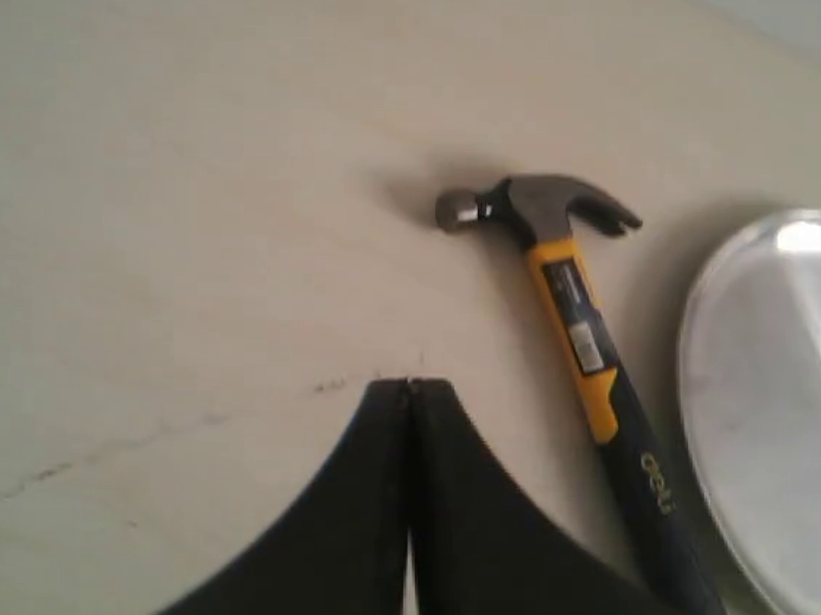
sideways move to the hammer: right: 6 centimeters
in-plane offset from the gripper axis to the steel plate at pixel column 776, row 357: right: 21 centimeters, then down: 14 centimeters
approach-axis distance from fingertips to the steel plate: 26 centimeters
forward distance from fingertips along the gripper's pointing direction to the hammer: 25 centimeters
